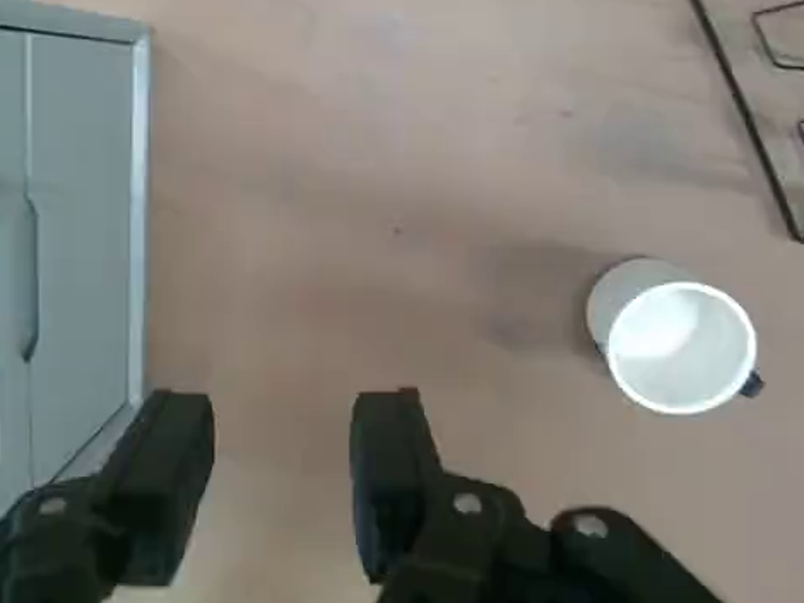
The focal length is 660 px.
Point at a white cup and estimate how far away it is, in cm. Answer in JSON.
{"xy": [673, 335], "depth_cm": 52.5}
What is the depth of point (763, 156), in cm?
49.5
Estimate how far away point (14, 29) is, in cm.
38.0
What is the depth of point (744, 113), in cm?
49.2
